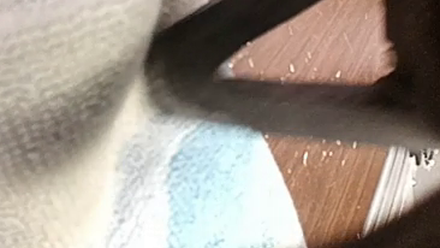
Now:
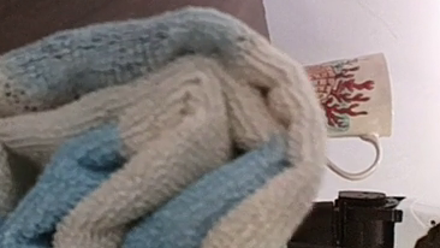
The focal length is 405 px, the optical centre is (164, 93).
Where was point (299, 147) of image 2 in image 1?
moved
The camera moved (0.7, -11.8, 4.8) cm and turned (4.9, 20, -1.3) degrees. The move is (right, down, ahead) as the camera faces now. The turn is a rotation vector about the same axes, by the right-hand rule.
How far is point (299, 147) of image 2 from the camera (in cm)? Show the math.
In image 1: it moved, so can't triangulate
Depth ≈ 7.2 cm
